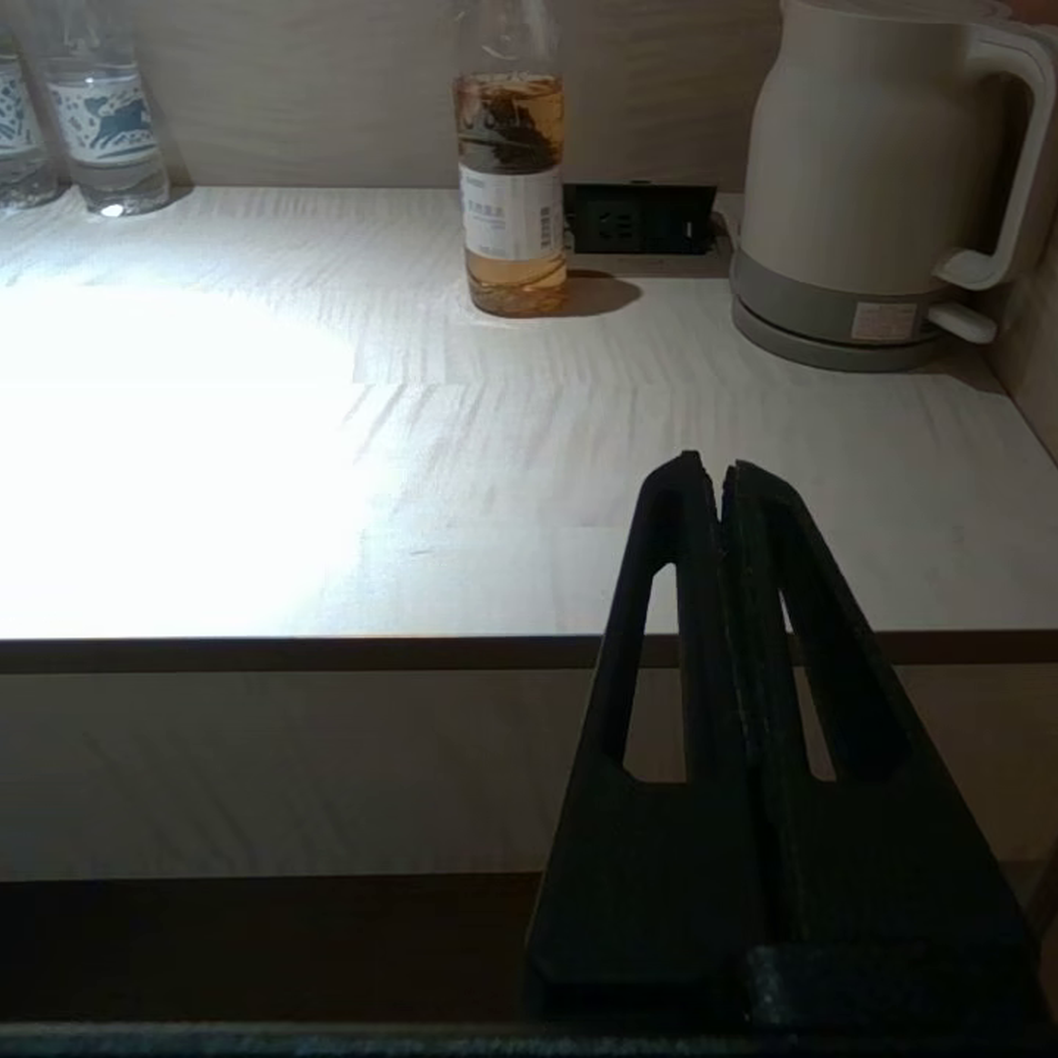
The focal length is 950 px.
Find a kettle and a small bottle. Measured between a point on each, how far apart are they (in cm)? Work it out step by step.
Kettle: pixel (877, 122), depth ≈ 47.8 cm
Small bottle: pixel (88, 49), depth ≈ 64.7 cm
Offset in the image plane ≈ 51.8 cm
Depth offset = 64.7 - 47.8 = 16.9 cm
Distance = sqrt(offset in the image plane^2 + depth offset^2) = sqrt(51.8^2 + 16.9^2) = 54.5 cm
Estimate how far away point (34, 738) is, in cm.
39.4
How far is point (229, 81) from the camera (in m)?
0.72
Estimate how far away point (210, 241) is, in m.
0.68
